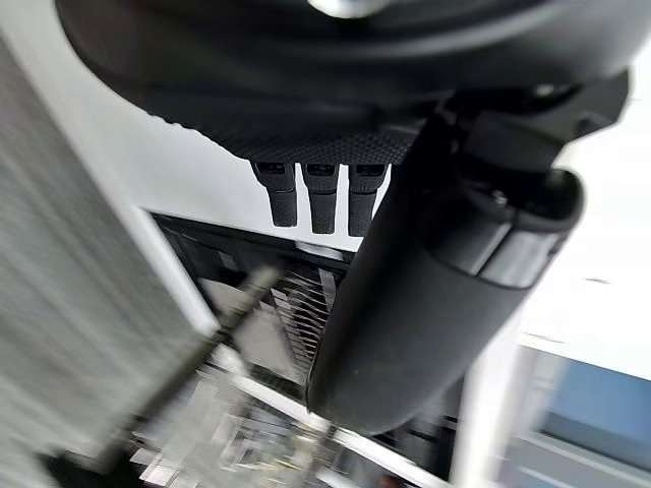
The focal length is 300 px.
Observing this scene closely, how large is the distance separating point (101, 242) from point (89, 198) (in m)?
0.093

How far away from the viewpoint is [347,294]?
6.1cm

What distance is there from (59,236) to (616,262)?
0.822 metres

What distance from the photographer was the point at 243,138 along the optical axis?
0.067 meters

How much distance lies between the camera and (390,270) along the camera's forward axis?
5.1 centimetres

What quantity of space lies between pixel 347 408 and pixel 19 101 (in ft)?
2.371

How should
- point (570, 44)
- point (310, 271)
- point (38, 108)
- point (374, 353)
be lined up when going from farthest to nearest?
point (38, 108), point (310, 271), point (374, 353), point (570, 44)

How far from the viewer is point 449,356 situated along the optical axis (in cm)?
5.7

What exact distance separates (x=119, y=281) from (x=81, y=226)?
144mm

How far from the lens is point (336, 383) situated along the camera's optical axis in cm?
6.9

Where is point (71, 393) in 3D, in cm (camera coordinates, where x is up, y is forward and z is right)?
(-28.4, 63.7, -57.4)

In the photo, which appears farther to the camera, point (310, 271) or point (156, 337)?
point (156, 337)

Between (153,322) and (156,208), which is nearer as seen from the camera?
(156,208)

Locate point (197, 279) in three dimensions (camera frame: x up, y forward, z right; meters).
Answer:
(-0.038, 0.619, -0.293)

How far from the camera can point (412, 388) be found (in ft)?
0.207

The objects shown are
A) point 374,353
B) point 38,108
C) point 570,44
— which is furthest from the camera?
point 38,108

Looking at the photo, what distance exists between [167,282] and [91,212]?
0.201 m

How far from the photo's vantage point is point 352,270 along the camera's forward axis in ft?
0.199

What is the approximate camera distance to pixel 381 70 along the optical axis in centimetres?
4.2

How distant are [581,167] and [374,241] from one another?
222 millimetres

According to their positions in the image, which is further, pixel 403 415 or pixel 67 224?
pixel 67 224

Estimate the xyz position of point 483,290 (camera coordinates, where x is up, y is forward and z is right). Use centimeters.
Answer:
(-0.5, 4.8, 2.3)

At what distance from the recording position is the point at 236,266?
506 mm
